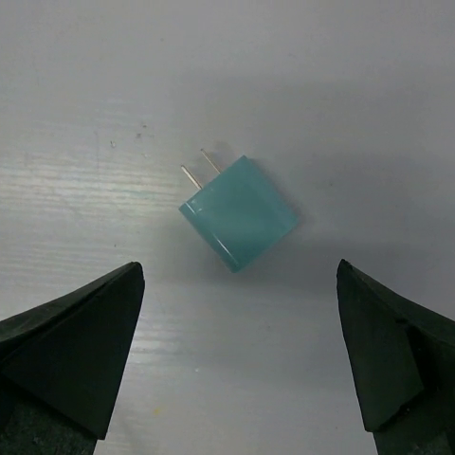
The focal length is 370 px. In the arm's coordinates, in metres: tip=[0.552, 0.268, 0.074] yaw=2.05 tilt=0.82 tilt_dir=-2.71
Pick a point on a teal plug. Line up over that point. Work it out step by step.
Teal plug: pixel (238, 212)
Going straight down, the gripper lands at: (237, 261)
Gap right in the image ≈ 0.000 m
Gap up in the image ≈ 0.024 m
Image right, in the arm's axes = (cos(yaw), sin(yaw)) = (cos(2.05), sin(2.05)) = (-0.461, 0.887)
Image up, in the arm's axes = (-sin(yaw), cos(yaw)) = (-0.887, -0.461)
Move = gap right · image right + gap up · image up = 0.000 · (-0.461, 0.887) + 0.024 · (-0.887, -0.461) = (-0.021, -0.011) m
New position = tip + move = (0.552, 0.268) + (-0.021, -0.011) = (0.531, 0.257) m
Length of the move = √((-0.021)² + (-0.011)²) = 0.024 m
Lined up before the move (within 0.02 m)? 0.024 ≥ 0.02, so no
